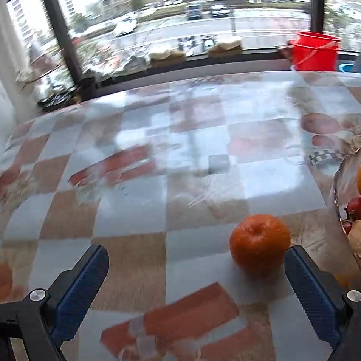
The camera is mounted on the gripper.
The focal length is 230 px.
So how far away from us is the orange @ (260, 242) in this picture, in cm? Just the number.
13.0
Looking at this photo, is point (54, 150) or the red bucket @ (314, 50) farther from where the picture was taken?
red bucket @ (314, 50)
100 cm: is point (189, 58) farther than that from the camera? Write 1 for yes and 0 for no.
1
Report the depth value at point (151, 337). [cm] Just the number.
12.8
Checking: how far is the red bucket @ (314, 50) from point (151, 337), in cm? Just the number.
143.2
